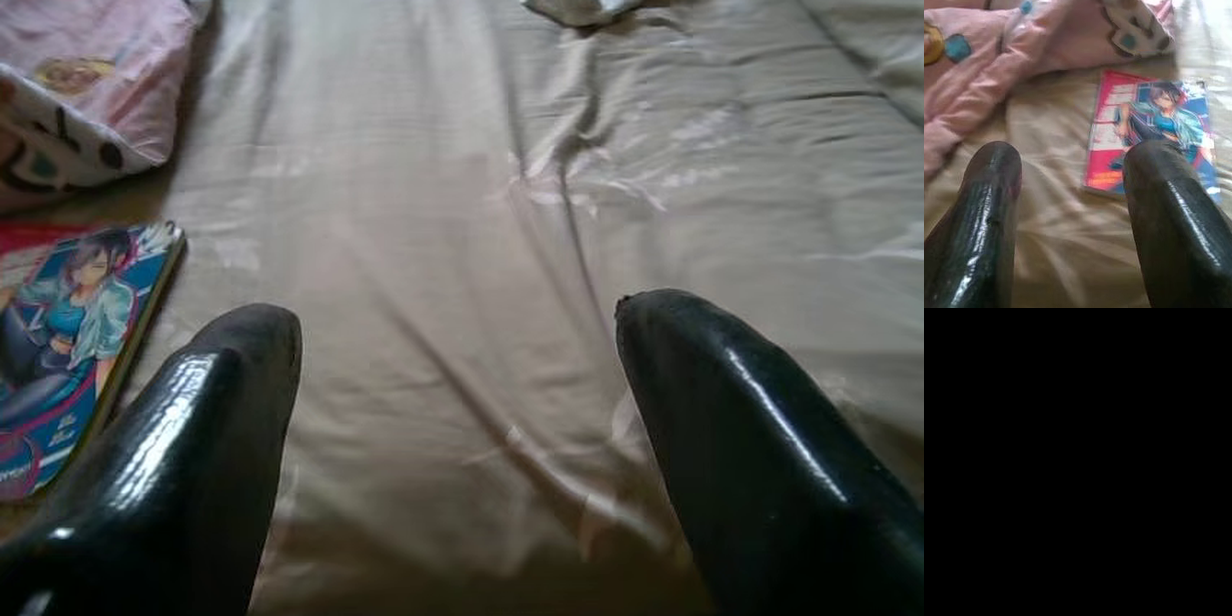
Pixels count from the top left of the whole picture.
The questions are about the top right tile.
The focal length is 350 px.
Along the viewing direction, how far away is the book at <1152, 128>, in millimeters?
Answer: 454 millimeters
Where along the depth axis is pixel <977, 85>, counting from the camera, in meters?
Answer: 0.421 meters
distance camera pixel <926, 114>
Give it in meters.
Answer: 0.405 meters
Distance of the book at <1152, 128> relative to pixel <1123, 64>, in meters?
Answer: 0.130 meters
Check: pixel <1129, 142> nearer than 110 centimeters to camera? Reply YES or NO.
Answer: YES
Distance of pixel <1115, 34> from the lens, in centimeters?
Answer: 51.1 centimeters
